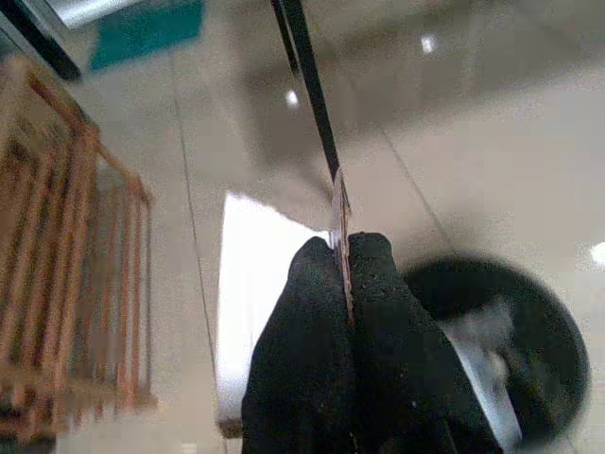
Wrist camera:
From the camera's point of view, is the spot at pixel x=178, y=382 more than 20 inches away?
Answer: yes
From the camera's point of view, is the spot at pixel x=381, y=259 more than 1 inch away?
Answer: yes
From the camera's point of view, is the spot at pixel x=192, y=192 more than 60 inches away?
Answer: no
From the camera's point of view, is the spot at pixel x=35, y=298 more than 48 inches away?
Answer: no
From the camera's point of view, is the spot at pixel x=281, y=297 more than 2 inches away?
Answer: yes
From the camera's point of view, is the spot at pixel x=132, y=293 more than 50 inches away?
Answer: no
